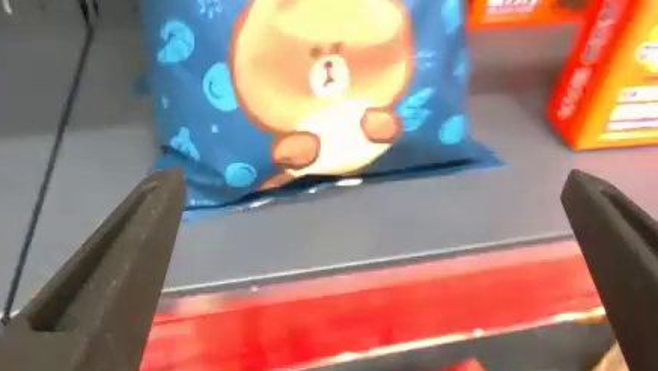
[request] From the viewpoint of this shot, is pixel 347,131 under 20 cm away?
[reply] no
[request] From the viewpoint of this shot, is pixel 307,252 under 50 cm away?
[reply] yes
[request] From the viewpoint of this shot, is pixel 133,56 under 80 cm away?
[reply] yes
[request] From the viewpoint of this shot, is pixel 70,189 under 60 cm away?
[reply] yes
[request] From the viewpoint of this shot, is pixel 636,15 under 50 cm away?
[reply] yes
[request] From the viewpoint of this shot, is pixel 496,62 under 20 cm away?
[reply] no
